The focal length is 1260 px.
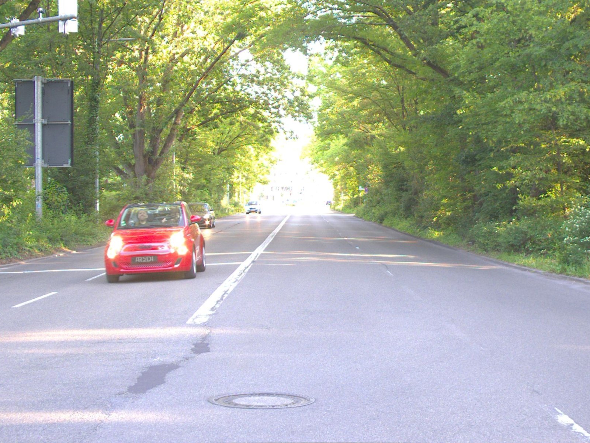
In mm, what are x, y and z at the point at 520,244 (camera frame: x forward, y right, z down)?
(32150, 5740, 588)

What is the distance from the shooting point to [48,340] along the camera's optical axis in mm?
13986

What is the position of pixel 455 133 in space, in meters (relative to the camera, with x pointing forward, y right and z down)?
(47.99, 6.10, -3.32)

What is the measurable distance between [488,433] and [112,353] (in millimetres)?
5337

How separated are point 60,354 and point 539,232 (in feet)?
68.1

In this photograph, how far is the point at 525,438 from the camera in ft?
26.2

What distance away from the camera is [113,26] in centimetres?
5315

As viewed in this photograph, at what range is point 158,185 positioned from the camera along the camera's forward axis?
7064 centimetres

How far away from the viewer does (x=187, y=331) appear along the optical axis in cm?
1434

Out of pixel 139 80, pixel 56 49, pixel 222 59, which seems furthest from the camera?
pixel 222 59

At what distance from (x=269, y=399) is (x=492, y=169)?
31315mm

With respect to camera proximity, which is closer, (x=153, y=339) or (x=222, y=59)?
(x=153, y=339)

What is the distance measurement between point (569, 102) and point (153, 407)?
24.8 m

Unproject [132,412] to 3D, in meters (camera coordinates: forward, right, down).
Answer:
(8.81, -1.13, 1.32)

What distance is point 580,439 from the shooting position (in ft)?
26.2

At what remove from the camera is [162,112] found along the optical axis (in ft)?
226

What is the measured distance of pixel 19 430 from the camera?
837 centimetres

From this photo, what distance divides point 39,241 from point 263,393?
92.4ft

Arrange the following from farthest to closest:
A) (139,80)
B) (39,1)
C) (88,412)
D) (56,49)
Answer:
(139,80)
(56,49)
(39,1)
(88,412)

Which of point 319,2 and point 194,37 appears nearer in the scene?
point 319,2

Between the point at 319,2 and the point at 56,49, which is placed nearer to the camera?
the point at 319,2

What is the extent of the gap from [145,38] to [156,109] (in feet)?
50.9

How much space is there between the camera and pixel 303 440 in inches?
307
